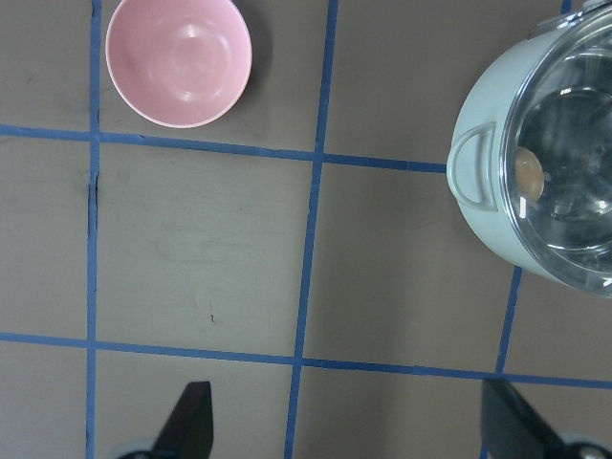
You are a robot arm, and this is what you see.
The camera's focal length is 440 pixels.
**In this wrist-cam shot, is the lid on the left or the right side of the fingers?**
The lid? right.

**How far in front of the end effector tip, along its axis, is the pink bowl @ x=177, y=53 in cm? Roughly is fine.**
Looks like 31 centimetres.

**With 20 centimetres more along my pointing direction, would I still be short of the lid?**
Yes

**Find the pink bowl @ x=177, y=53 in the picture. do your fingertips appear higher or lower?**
The fingertips are lower in the picture.

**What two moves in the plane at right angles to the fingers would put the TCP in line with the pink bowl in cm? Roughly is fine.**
The offset is 15 centimetres to the left and 21 centimetres up.

